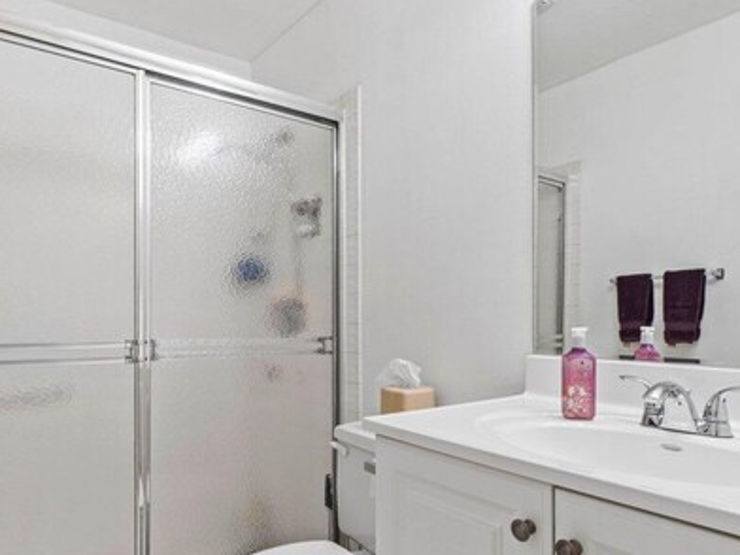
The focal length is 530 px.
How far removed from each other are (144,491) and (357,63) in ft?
5.39

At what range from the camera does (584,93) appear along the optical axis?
134 cm

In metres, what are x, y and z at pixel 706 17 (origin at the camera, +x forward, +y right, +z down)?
(1.16, 0.68, -0.52)

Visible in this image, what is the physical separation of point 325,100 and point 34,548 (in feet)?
5.95

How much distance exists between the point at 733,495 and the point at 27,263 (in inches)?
62.1

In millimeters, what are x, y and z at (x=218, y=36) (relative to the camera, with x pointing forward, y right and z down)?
(2438, -694, -1071)

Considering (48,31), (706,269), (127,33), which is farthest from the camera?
(127,33)

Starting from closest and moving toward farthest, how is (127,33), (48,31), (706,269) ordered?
1. (706,269)
2. (48,31)
3. (127,33)

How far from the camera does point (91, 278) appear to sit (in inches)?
58.1

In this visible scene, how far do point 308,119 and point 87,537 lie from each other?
158 centimetres

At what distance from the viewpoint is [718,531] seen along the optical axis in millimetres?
582

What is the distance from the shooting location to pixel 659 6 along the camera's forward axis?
4.04ft

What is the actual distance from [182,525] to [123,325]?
66cm

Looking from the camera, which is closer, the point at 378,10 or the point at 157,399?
the point at 157,399

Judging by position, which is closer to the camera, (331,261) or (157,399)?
(157,399)

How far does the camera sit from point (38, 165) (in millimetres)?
1425

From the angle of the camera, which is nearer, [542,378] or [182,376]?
[542,378]

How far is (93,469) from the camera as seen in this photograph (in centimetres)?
143

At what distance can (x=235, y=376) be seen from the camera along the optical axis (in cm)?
174

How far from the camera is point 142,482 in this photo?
1.51 m

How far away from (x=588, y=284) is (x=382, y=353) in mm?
753

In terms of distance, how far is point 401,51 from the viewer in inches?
71.5

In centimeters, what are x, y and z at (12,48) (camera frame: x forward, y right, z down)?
(142, -96, -61)
